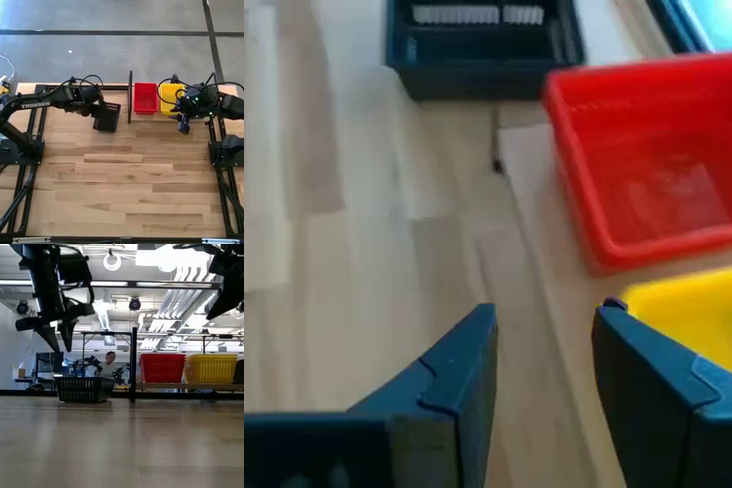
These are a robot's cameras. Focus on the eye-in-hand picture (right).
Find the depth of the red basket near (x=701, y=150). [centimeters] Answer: 31.7 cm
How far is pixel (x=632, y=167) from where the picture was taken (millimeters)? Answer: 311 mm
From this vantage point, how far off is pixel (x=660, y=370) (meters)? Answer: 0.070 m
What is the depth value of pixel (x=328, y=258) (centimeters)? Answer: 32.3 cm
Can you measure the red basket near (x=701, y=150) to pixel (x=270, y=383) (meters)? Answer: 0.337 m
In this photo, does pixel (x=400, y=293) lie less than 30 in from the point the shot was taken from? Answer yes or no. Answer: yes
